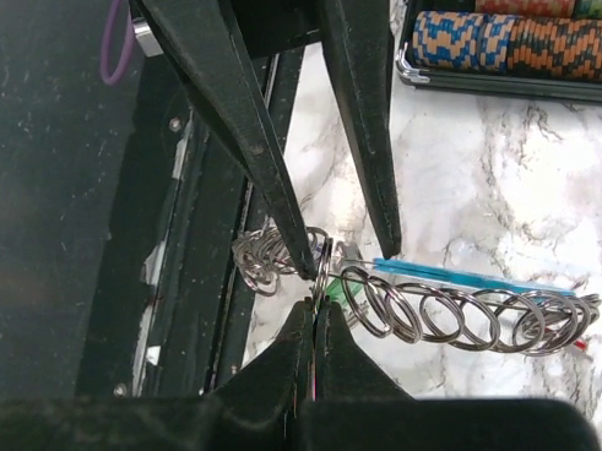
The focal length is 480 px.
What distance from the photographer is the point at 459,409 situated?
0.03m

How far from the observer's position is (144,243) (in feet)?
1.44

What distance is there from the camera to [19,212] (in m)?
0.49

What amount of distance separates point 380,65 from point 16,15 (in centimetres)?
56.1

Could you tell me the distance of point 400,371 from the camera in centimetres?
35.4

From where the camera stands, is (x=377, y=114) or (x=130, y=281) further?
(x=130, y=281)

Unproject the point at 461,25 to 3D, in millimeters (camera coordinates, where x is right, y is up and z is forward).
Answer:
(114, 143, 340)

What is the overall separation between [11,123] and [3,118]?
0.01 meters

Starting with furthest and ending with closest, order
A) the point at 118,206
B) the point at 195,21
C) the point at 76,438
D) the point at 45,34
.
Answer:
the point at 45,34, the point at 118,206, the point at 195,21, the point at 76,438

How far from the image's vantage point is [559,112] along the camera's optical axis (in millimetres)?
352

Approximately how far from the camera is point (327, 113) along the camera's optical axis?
0.41m

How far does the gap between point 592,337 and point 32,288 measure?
0.48 m

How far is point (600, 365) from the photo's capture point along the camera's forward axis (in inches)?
12.34

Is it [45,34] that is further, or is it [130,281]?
[45,34]

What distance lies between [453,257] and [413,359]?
0.271ft

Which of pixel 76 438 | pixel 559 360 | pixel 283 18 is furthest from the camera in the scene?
pixel 559 360

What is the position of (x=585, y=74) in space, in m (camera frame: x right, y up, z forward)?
(0.196, 0.105, 0.320)

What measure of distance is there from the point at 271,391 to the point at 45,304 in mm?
446

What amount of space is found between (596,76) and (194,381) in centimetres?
38.4

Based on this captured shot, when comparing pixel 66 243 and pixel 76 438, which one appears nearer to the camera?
pixel 76 438

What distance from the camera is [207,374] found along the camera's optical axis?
40.4cm

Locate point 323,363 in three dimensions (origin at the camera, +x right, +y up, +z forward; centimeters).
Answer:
(0.5, -2.8, 9.6)

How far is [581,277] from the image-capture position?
0.33 metres
